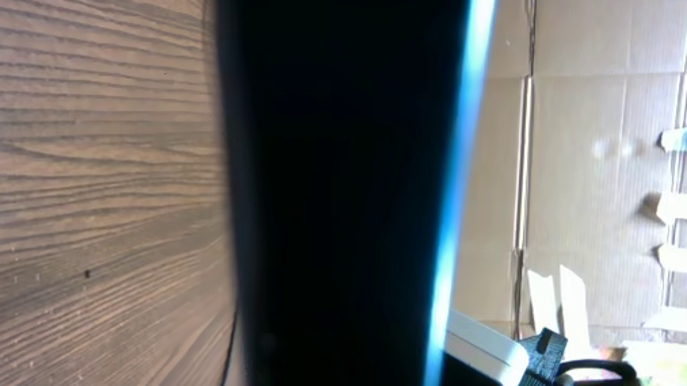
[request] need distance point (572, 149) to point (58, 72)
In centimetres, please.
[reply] 99.5
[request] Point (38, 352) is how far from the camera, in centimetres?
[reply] 21.7
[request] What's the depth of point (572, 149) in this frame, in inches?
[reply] 38.6
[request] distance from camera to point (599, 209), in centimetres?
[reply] 98.8
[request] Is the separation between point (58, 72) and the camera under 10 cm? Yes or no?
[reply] no
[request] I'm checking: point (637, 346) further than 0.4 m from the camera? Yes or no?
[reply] yes
